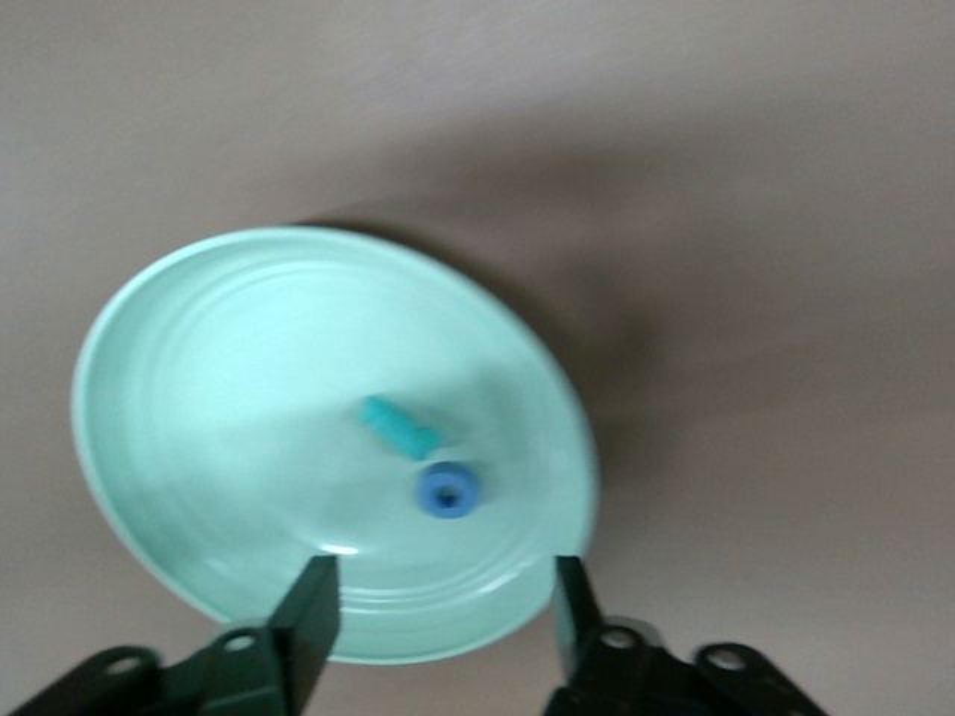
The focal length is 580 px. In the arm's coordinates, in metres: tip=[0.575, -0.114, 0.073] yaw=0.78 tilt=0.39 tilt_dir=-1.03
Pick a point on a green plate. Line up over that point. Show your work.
Green plate: pixel (230, 366)
Going straight down, the gripper lands at: (472, 438)
Error right in the image ≈ -0.094 m
Error up in the image ≈ 0.030 m
Image right, in the arm's axes = (cos(yaw), sin(yaw)) = (cos(0.78), sin(0.78)) = (0.711, 0.703)
Image up, in the arm's axes = (-sin(yaw), cos(yaw)) = (-0.703, 0.711)
Move = error right * image right + error up * image up = -0.094 * (0.711, 0.703) + 0.030 * (-0.703, 0.711) = (-0.088, -0.045) m
Target = tip + move = (0.575, -0.114) + (-0.088, -0.045) = (0.487, -0.159) m
Distance to move = sqrt((-0.088)^2 + (-0.045)^2) = 0.099 m
Already lined up (within 0.02 m)? 0.099 >= 0.02, so no
